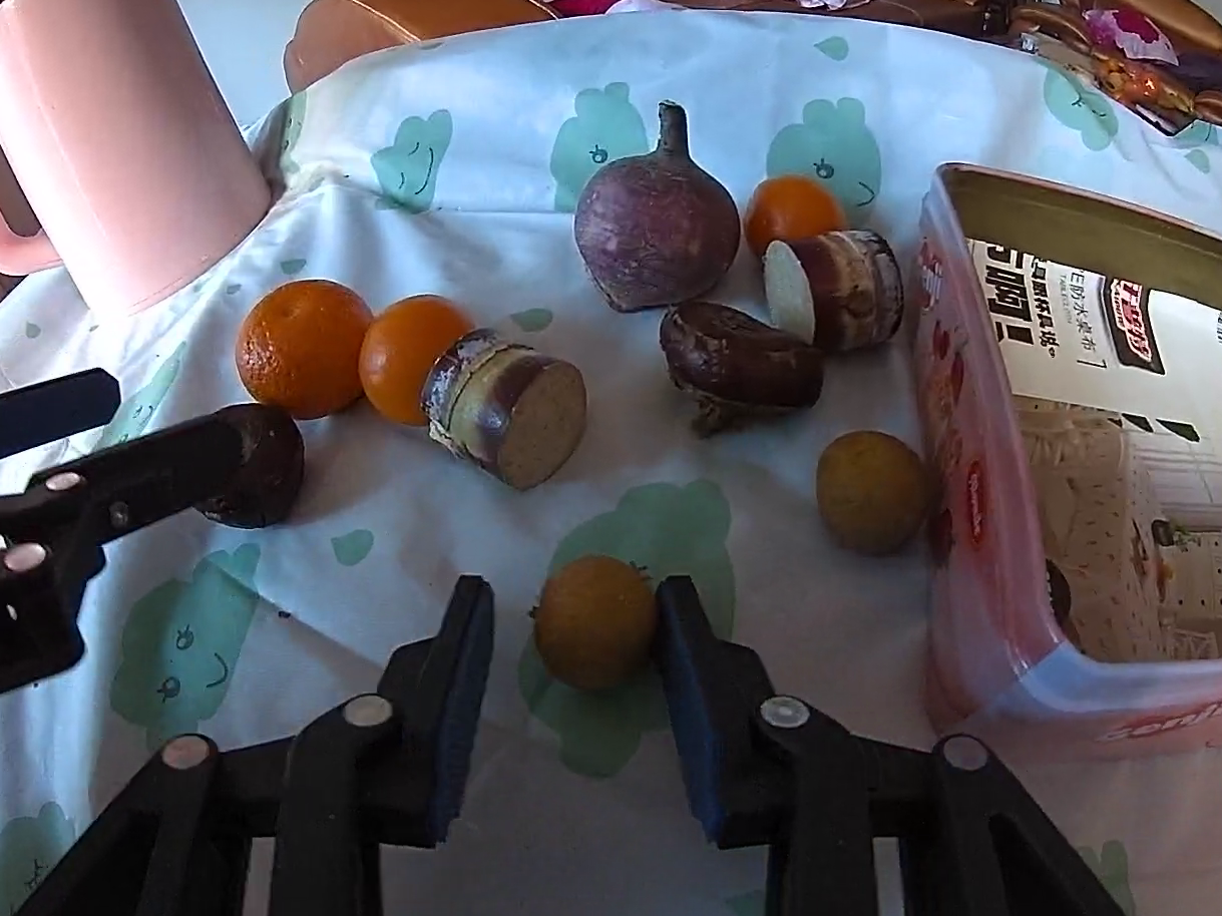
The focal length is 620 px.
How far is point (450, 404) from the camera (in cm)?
14.7
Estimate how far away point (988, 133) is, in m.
0.172
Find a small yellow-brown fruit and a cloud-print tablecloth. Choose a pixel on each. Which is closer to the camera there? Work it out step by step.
Small yellow-brown fruit: at (597, 623), depth ~ 10.8 cm
Cloud-print tablecloth: at (663, 899), depth ~ 8.7 cm
Comparison: 8.7 < 10.8
Closer to the camera: cloud-print tablecloth
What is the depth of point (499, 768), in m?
0.110
